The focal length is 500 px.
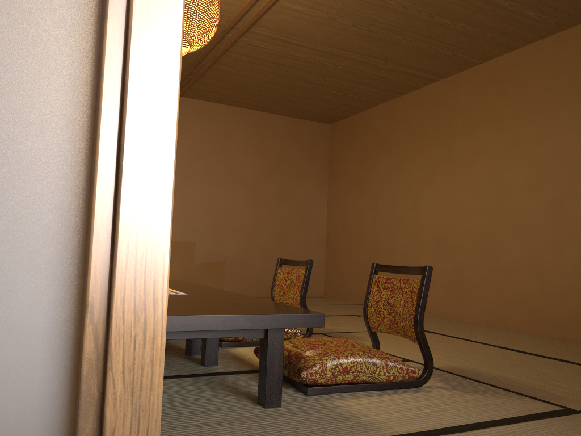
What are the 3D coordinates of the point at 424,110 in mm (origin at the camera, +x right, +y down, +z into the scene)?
(1472, -1295, 5542)

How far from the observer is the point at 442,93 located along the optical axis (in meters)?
5.31

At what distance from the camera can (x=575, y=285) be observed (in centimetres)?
388

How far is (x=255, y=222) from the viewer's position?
671 centimetres

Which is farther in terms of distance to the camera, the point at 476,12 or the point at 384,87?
the point at 384,87

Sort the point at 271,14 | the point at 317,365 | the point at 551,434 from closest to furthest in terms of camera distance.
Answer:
1. the point at 551,434
2. the point at 317,365
3. the point at 271,14

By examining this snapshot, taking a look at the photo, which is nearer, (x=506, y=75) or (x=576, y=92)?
(x=576, y=92)

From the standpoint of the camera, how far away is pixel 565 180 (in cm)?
401

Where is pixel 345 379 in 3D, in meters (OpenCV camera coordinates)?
(0.23, 0.63, 2.09)

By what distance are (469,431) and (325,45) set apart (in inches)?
148

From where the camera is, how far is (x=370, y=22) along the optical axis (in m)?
4.12

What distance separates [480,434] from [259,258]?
5174 mm

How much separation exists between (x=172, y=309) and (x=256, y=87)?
449 cm

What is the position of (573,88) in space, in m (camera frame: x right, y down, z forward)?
(2.25, -1.11, 4.01)

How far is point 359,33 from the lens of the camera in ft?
14.2

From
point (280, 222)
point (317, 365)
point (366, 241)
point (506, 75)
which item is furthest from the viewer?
point (280, 222)

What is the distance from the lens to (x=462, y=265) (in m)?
4.91

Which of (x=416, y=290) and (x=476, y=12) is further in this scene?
(x=476, y=12)

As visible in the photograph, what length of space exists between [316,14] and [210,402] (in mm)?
3226

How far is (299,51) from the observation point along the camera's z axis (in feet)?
15.6

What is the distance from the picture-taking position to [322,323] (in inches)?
72.4

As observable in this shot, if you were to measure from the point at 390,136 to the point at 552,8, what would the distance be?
2.46m

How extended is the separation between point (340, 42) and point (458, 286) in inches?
102
